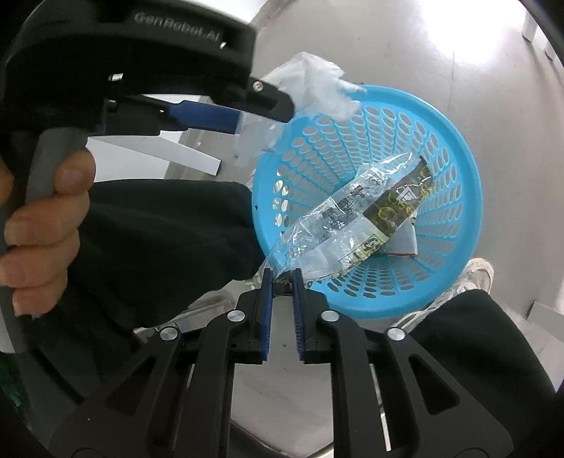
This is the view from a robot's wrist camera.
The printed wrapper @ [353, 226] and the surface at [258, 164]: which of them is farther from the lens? surface at [258, 164]
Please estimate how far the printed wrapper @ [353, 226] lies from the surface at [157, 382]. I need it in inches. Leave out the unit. 5.7
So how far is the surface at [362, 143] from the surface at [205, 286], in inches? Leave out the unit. 12.9
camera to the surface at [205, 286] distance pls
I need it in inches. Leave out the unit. 10.8
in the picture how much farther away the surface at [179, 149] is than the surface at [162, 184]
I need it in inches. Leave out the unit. 7.8
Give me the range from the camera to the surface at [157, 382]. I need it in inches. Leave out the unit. 1.6
